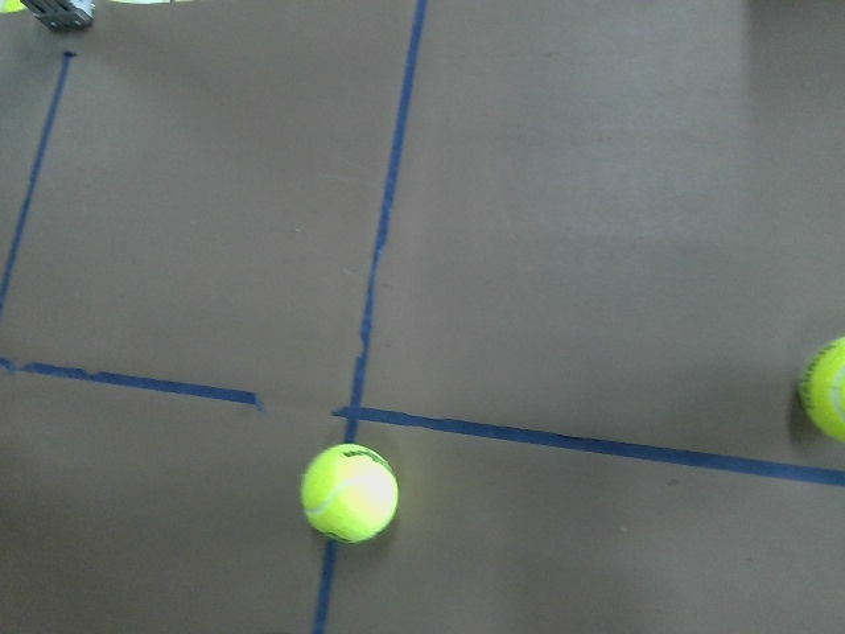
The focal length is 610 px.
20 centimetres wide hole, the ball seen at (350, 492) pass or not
Yes.

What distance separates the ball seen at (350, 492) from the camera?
Approximately 41.6 centimetres.

